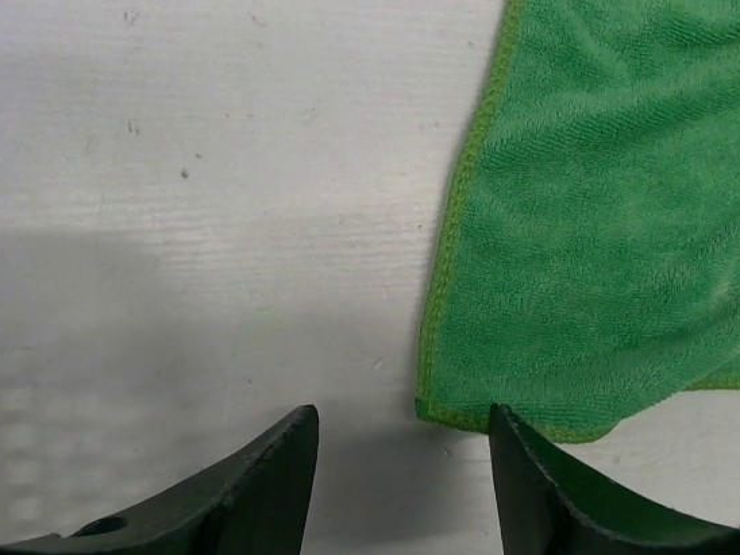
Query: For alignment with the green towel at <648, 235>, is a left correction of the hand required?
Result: No
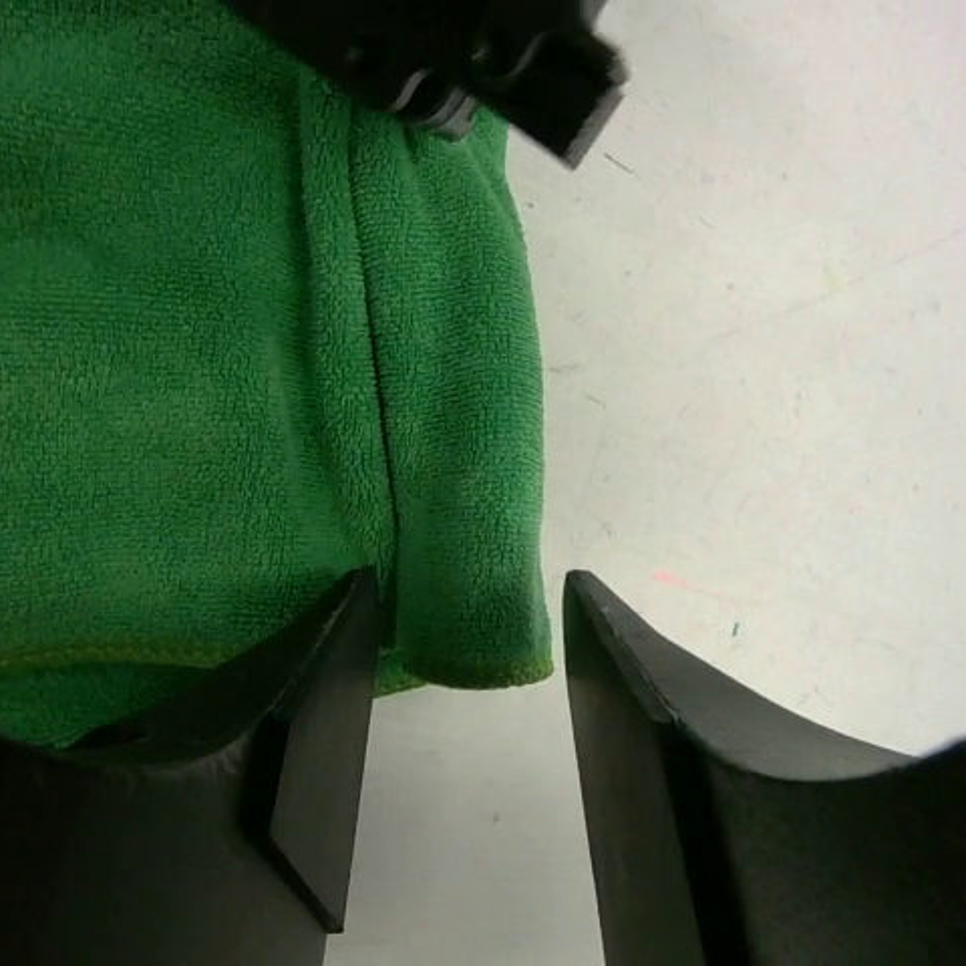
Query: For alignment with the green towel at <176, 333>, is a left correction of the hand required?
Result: Yes
